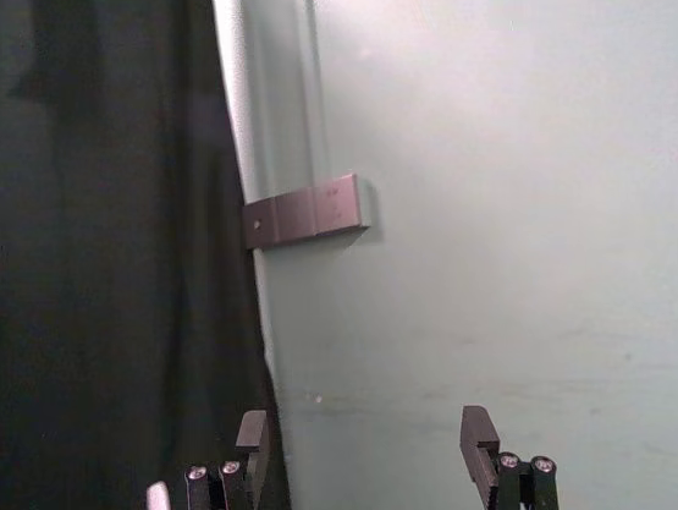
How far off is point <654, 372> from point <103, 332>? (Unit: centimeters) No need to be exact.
About 80 centimeters apart.
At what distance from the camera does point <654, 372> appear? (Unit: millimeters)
Approximately 593 millimeters.
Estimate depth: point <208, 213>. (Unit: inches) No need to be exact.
Depth: 36 inches.
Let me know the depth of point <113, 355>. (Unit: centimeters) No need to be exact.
Estimated at 79 centimeters.
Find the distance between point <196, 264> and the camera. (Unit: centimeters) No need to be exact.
About 89 centimeters.
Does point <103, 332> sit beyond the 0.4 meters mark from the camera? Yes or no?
yes
